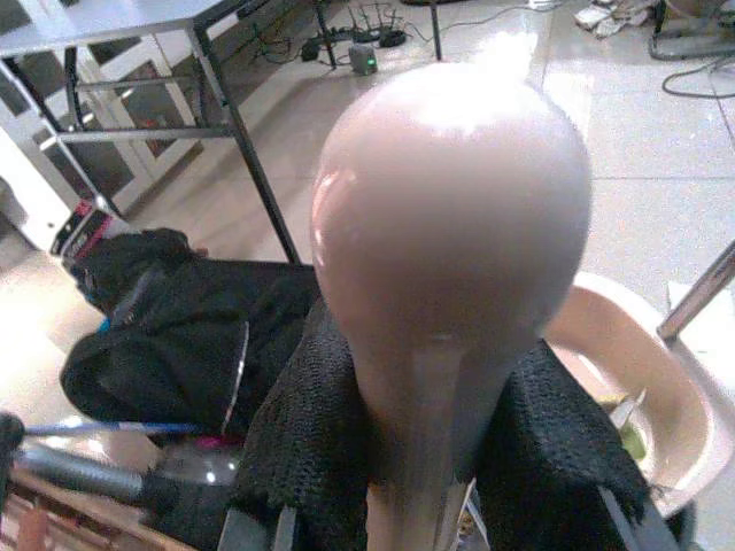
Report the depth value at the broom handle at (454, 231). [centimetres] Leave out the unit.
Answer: 6.1
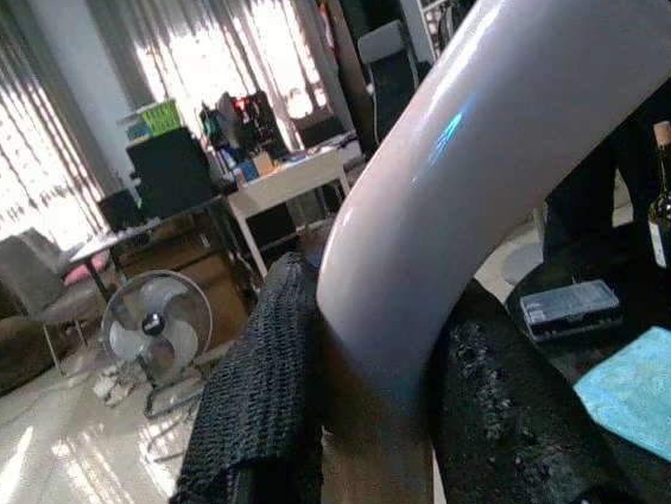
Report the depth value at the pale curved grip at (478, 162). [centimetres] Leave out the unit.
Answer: 6.5
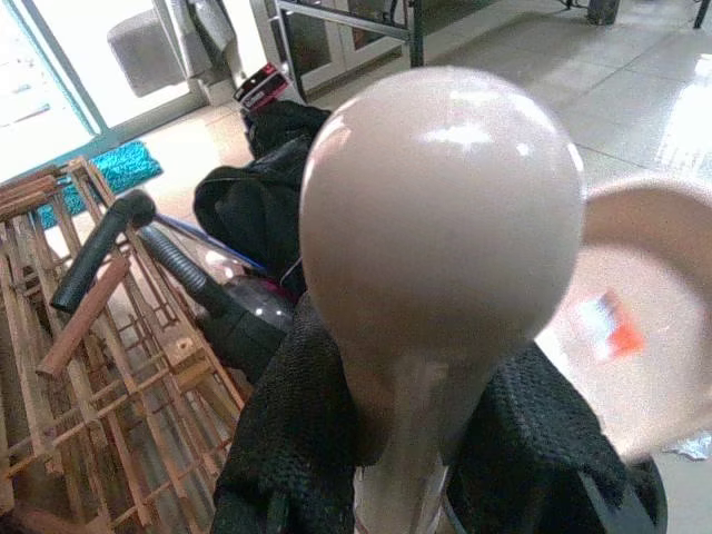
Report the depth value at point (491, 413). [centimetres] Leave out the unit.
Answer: 6.8
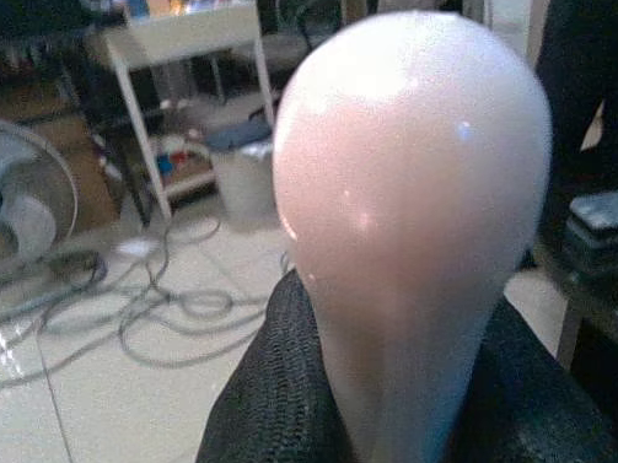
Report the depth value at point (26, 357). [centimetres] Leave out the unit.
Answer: 126.8
